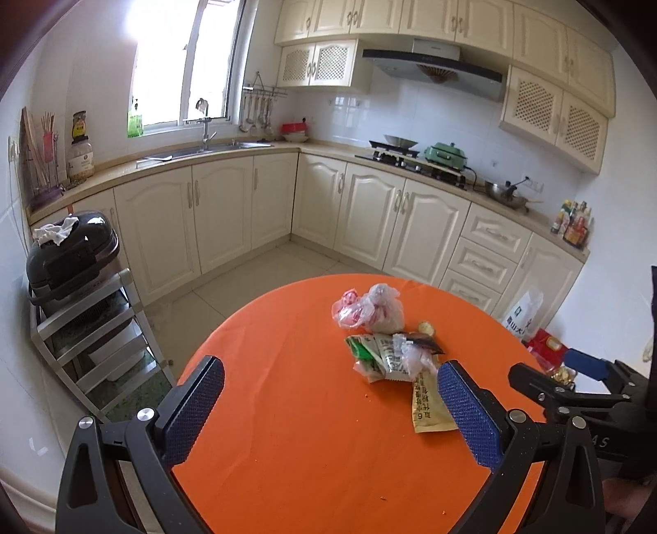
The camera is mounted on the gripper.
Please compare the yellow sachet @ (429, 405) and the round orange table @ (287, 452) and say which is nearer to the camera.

round orange table

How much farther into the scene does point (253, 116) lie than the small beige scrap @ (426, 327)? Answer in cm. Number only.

152.1

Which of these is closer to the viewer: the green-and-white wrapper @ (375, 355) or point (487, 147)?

green-and-white wrapper @ (375, 355)

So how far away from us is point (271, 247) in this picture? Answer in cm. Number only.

214.1

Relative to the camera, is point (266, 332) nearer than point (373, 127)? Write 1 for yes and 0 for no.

1

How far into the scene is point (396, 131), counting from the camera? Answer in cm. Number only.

188.4

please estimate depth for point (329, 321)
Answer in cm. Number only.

42.3

